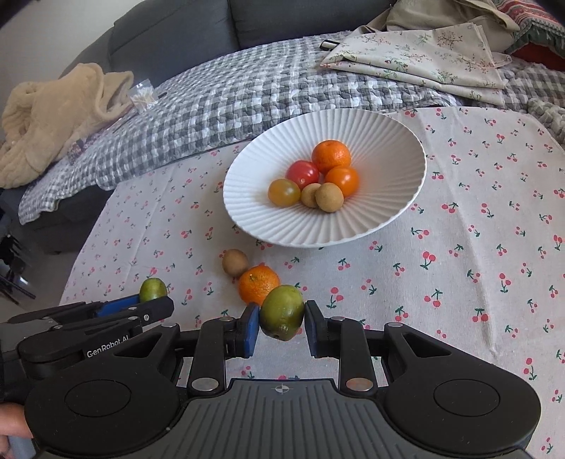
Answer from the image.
depth at pixel (85,81) = 0.715 m.
shallower of pixel (451,180) and pixel (355,231) = Pixel (355,231).
pixel (462,157) camera range = 0.252 m.
distance from pixel (85,81) to pixel (241,224) = 1.150 m.
pixel (366,315) distance from lens = 0.198 m.
depth of pixel (209,267) = 0.278 m.
camera range to pixel (241,224) = 0.241 m.
straight-line distance pixel (355,231) to pixel (462,157) = 0.191 m.
